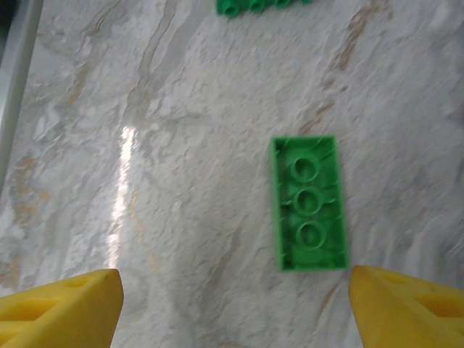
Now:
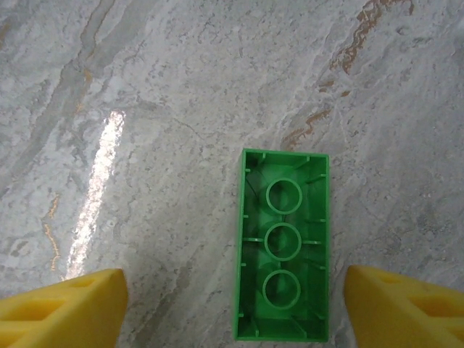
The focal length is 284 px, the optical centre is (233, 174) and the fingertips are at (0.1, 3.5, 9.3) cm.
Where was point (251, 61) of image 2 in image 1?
[268, 72]
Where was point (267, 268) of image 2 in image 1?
[298, 224]
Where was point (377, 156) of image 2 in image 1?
[374, 135]
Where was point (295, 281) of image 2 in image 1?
[321, 228]
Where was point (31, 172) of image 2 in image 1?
[115, 173]
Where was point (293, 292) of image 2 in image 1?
[320, 237]
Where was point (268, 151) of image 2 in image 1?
[290, 137]
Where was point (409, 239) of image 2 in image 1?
[407, 196]
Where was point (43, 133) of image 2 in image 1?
[120, 144]
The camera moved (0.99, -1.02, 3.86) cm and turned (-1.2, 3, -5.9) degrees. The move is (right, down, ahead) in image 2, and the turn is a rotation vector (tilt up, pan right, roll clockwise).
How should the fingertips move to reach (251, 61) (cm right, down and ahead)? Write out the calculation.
In image 1: (268, 72)
Lens distortion: small
With the camera's turn undone = (268, 72) rotated by (1.2, -3, 5.9) degrees = (264, 69)
Disparity in x = 264 − 251 = 13 px
Pixels from centre = 264 − 233 = 31 px
Depth = (focal length × move right − pixels from centre × move ahead) / disparity = (284 × 0.99 − 31 × 3.86) / 13 = (281.16 − 119.66) / 13 = 161.5 / 13 = 12.4 cm
Right of the camera = (x − centre x) × depth / focal length = (251 − 233) × 12.4 / 284 = 0.8 cm
Down from the camera = (y − centre y) × depth / focal length = (61 − 174) × 12.4 / 284 = -4.9 cm
Offset = (right, down, depth) − fingertips = (0.8, -4.9, 12.4) − (0.1, 3.5, 9.3) = (0.7, -8.4, 3.1) cm
Would the fingertips close on that exact spot? no
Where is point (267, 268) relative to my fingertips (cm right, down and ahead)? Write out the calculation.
In image 1: (298, 224)
Lens distortion: small
With the camera's turn undone = (298, 224) rotated by (1.2, -3, 5.9) degrees = (277, 223)
Disparity in y = 223 − 268 = -45 px
Pixels from centre = 223 − 174 = 49 px
Depth = (focal length × move down − pixels from centre × move ahead) / disparity = (284 × (-1.02) − 49 × 3.86) / (-45) = (-289.68 − 189.14) / (-45) = -478.82 / (-45) = 10.6 cm
Right of the camera = (x − centre x) × depth / focal length = (267 − 233) × 10.6 / 284 = 1.3 cm
Down from the camera = (y − centre y) × depth / focal length = (268 − 174) × 10.6 / 284 = 3.5 cm
Offset = (right, down, depth) − fingertips = (1.3, 3.5, 10.6) − (0.1, 3.5, 9.3) = (1.2, 0.0, 1.3) cm
Would the fingertips close on that exact spot? maybe
